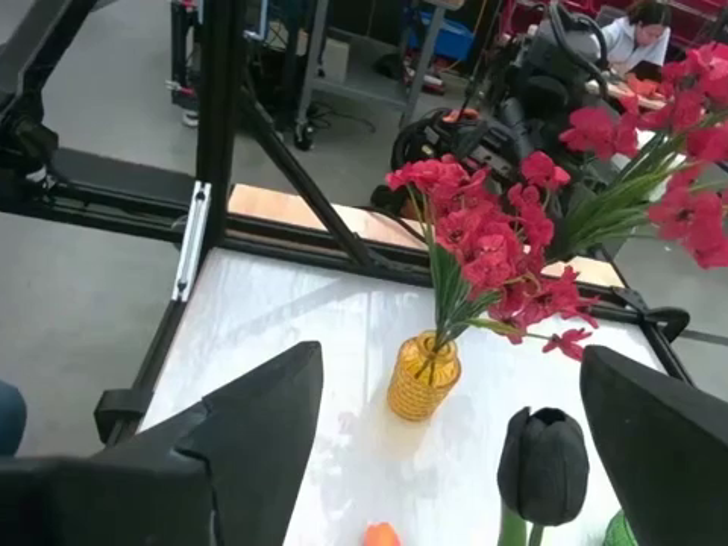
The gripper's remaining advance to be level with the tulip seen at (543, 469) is 5 centimeters.
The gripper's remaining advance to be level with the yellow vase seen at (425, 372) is 36 centimeters.
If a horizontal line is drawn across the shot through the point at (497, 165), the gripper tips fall below it.
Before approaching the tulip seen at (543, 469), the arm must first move 4 centimeters to the right and 7 centimeters down.
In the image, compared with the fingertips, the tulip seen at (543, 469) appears lower.
